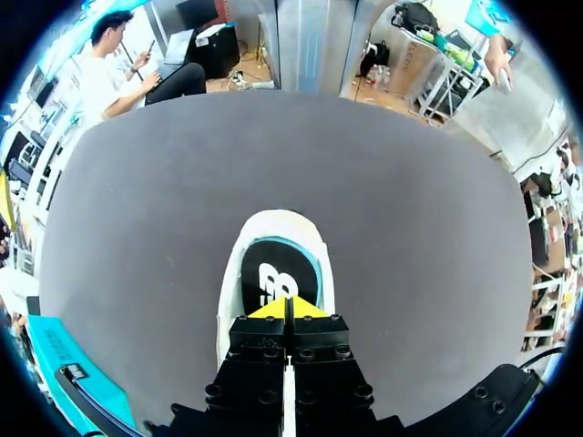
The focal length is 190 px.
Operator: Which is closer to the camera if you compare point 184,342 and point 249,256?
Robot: Point 249,256.
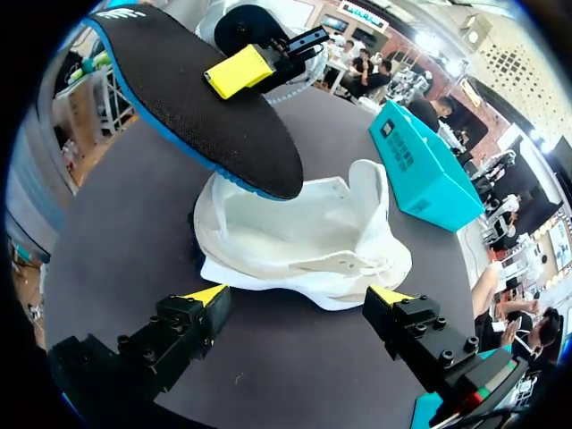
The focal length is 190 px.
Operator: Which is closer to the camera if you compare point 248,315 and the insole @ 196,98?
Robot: The insole @ 196,98.
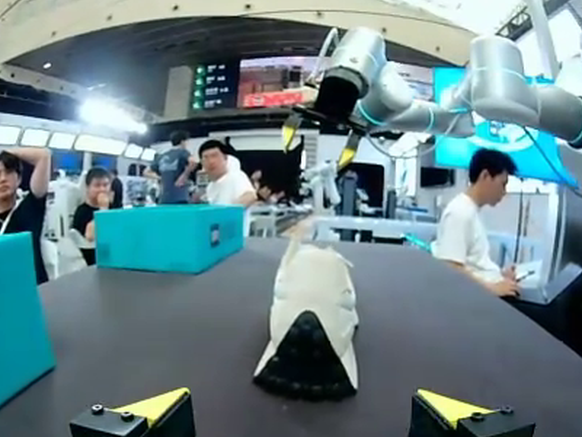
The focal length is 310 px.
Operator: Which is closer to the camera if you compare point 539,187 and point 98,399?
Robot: Point 98,399.
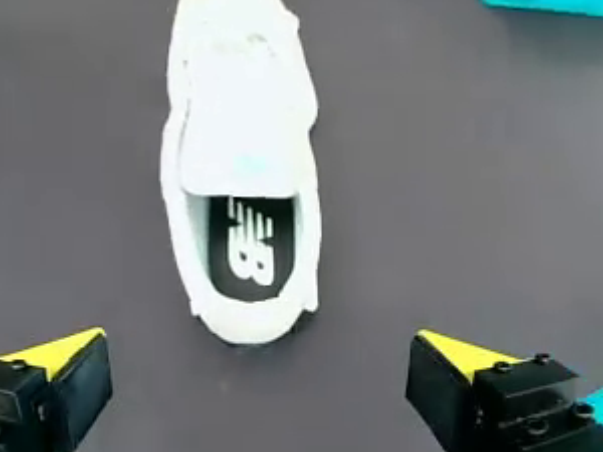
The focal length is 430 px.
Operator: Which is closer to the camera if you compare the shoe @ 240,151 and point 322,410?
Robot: The shoe @ 240,151.
